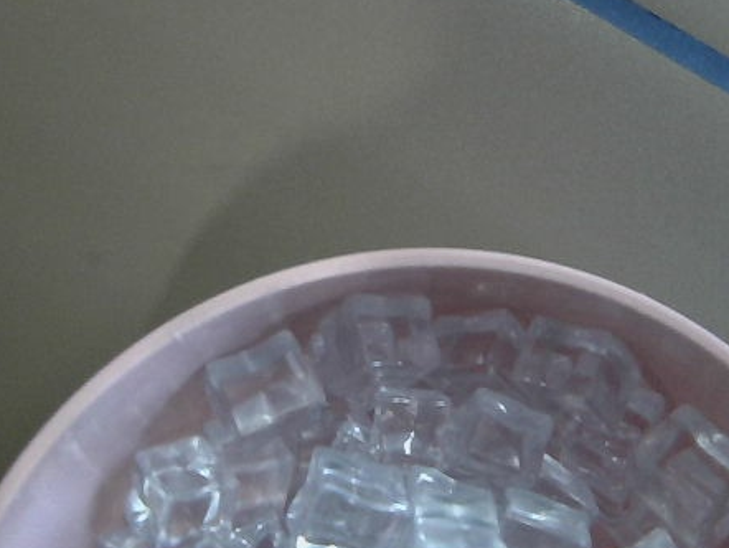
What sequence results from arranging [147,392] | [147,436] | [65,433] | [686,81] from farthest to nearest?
[686,81] > [147,436] > [147,392] > [65,433]

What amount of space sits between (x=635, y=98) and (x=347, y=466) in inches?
5.88

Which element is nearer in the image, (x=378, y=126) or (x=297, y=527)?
(x=297, y=527)

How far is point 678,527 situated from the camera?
7.62 inches

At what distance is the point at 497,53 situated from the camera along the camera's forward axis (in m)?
0.244

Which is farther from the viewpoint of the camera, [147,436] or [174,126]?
[174,126]

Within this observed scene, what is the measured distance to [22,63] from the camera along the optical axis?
25.0 cm

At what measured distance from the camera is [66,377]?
257 mm

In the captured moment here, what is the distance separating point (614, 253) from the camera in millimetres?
248

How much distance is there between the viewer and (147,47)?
0.815 ft

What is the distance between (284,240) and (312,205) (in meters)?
0.015

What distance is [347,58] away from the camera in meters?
0.246

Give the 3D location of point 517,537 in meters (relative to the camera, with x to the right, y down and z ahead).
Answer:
(0.037, 0.064, 0.188)

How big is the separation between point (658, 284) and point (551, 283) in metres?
0.114

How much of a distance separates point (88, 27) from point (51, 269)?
79 millimetres

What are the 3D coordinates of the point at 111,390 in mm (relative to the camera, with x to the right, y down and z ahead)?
(-50, 23, 157)

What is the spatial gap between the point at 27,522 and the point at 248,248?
0.356ft

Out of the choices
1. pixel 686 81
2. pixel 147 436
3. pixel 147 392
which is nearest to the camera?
pixel 147 392

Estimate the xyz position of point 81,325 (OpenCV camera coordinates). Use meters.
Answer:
(-0.091, 0.017, 0.256)

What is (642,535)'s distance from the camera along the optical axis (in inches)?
7.75

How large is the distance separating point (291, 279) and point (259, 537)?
8.5cm

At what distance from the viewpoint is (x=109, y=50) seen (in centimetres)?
24.9

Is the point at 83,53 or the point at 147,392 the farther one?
the point at 83,53
